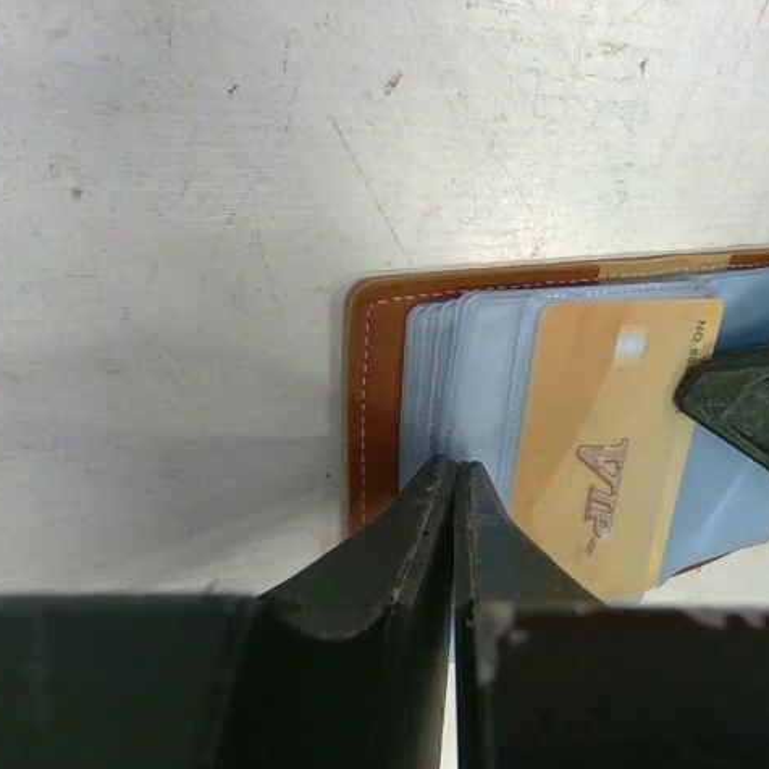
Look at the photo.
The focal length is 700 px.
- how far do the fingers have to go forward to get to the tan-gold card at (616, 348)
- 2.9cm
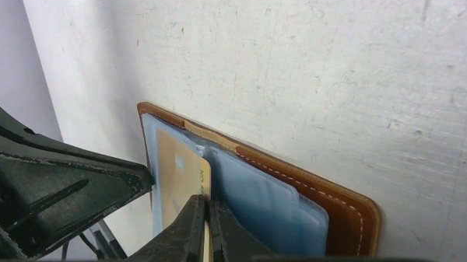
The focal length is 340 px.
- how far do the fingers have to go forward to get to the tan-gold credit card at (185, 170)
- 2.0cm
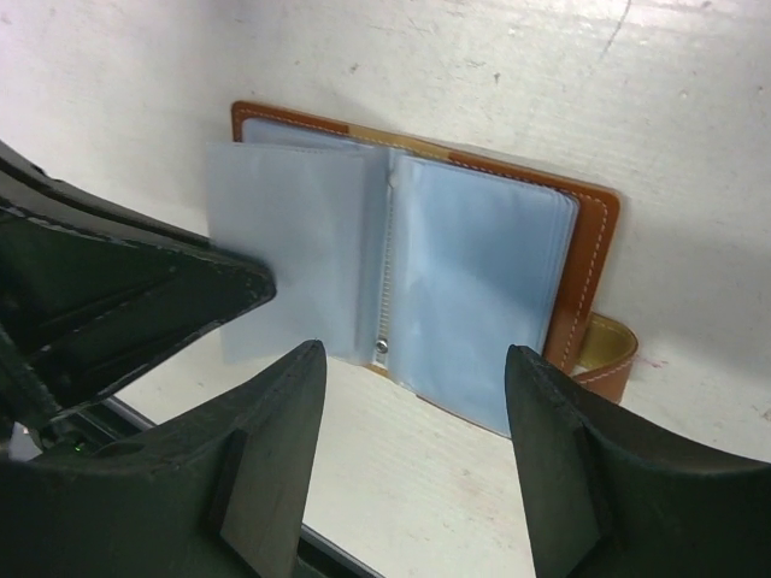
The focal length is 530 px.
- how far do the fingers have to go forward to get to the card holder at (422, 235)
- 5.3cm
